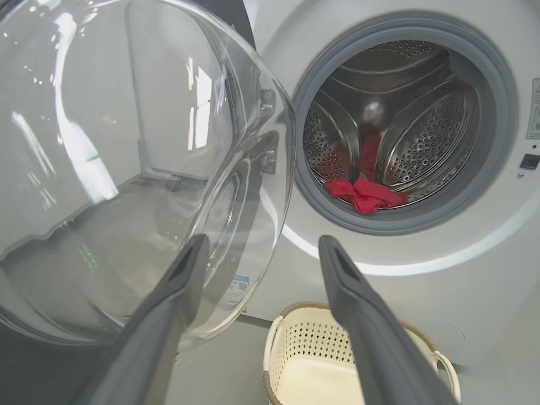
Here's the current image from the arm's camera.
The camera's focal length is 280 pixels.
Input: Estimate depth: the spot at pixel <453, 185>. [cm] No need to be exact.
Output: About 44 centimetres.
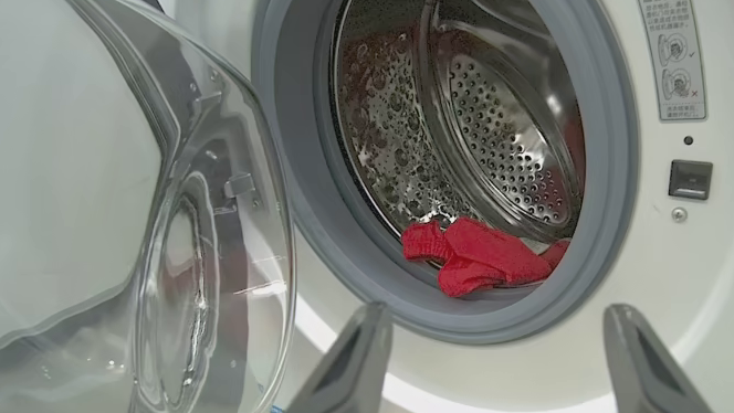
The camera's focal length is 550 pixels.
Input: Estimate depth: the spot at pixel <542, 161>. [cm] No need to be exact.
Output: About 72 centimetres.
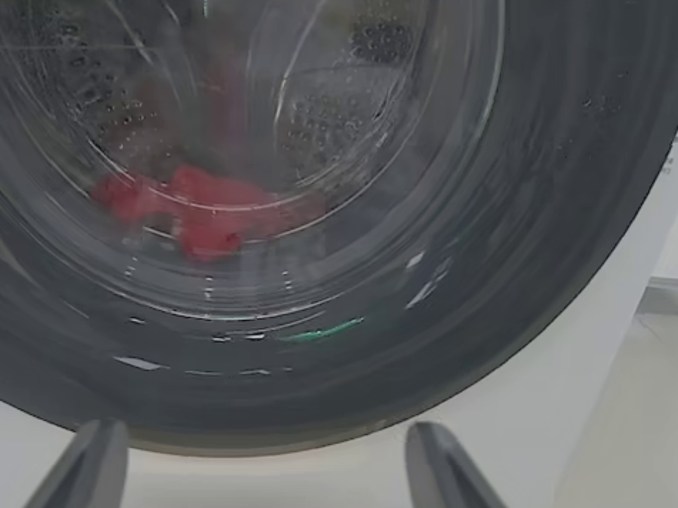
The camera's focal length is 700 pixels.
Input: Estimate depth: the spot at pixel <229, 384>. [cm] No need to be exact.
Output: About 44 centimetres.
